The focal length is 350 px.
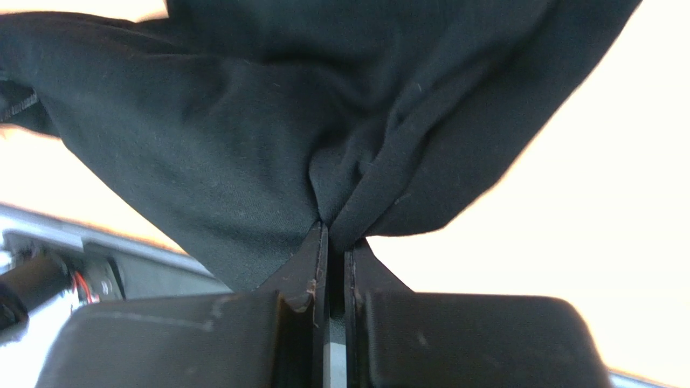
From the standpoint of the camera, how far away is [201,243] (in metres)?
0.168

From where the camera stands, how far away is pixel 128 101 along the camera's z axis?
15.3 centimetres

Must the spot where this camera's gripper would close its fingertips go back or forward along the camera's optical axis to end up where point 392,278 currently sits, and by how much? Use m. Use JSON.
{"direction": "back", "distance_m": 0.060}

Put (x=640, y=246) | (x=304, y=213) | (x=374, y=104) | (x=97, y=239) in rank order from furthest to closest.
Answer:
(x=97, y=239) → (x=640, y=246) → (x=374, y=104) → (x=304, y=213)

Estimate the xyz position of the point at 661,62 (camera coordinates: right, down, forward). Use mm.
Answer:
(152, -61, 163)

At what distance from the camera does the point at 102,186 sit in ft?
1.168

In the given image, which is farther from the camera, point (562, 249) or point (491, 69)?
point (562, 249)

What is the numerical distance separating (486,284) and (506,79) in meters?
0.153

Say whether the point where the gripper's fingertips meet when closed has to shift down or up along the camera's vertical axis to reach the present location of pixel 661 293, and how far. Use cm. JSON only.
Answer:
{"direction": "down", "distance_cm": 4.4}

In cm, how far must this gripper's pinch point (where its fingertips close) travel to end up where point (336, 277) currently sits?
4.2

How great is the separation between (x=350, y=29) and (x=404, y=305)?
0.528 ft

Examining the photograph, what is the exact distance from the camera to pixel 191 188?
15.9 cm

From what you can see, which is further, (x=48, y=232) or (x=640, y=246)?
(x=48, y=232)

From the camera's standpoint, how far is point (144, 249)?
0.377 m

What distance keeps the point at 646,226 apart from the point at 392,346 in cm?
23.4

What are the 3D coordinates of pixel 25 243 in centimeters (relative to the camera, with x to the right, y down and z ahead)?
(-41.0, 6.6, 44.8)

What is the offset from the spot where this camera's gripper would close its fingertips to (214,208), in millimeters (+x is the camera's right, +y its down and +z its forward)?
(-57, -10, 8)

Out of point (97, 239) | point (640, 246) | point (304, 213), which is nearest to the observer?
point (304, 213)

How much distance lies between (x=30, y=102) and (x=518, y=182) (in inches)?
10.72

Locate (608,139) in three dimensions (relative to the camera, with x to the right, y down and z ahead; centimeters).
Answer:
(14.3, -2.8, 18.3)

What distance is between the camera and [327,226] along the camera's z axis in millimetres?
133

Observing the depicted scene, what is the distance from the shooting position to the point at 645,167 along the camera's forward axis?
18.2 centimetres

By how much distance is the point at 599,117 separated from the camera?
18.0 cm

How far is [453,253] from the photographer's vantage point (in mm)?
244

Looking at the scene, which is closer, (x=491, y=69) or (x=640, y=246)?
(x=491, y=69)

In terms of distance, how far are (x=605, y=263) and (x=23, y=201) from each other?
0.594 metres

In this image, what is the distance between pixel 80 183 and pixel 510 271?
421 mm
